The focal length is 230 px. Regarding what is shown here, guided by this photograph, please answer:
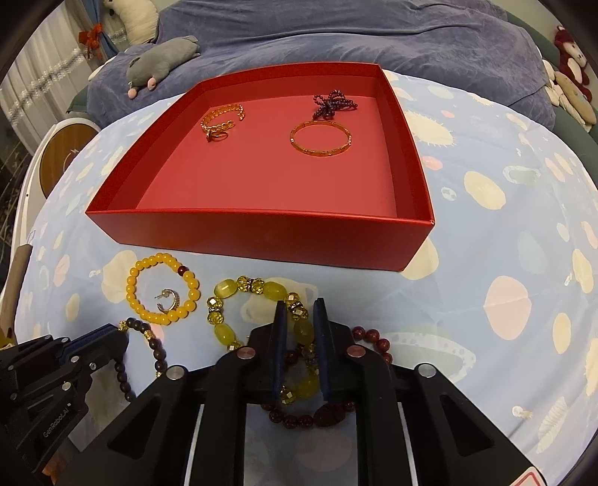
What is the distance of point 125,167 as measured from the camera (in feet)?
0.537

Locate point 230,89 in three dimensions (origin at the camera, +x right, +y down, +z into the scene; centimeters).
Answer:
(-9.6, -22.2, 25.0)

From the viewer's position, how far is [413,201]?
0.368 feet

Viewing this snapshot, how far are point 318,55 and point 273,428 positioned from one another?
88.1 centimetres

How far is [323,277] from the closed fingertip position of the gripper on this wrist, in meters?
0.025

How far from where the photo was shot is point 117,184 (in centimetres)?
15.8

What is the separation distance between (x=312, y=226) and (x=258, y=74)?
10.15 inches

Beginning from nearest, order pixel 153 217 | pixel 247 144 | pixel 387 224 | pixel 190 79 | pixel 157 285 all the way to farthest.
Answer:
pixel 387 224 < pixel 153 217 < pixel 157 285 < pixel 247 144 < pixel 190 79

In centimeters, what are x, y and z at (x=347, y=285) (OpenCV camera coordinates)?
(2.7, 2.0, 13.0)

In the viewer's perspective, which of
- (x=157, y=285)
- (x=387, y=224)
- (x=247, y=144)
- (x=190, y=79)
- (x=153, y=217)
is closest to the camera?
(x=387, y=224)

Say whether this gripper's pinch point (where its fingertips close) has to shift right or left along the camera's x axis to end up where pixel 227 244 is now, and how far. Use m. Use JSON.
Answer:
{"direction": "left", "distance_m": 0.043}

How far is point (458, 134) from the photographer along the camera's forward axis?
0.631 feet

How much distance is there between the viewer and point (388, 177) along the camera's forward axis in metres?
0.165

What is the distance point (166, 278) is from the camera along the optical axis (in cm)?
14.8

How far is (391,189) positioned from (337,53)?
0.725 metres

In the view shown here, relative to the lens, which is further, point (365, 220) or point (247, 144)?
point (247, 144)

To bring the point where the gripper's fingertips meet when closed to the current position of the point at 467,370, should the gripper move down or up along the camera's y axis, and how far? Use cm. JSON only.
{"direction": "down", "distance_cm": 3.2}

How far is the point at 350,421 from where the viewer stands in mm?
94

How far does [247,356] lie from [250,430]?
6.5 cm

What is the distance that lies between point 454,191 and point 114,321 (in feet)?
0.964

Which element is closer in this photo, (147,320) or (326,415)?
(326,415)

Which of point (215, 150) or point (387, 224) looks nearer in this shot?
point (387, 224)

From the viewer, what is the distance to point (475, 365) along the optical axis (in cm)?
9.4

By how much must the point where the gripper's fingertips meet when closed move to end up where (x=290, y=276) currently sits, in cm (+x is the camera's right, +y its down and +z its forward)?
(-0.7, -2.2, 0.8)

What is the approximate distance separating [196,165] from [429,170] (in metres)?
0.219

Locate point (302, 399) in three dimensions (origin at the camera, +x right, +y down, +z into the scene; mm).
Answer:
(1, 77, 103)

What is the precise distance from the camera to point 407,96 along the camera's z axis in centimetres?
23.0
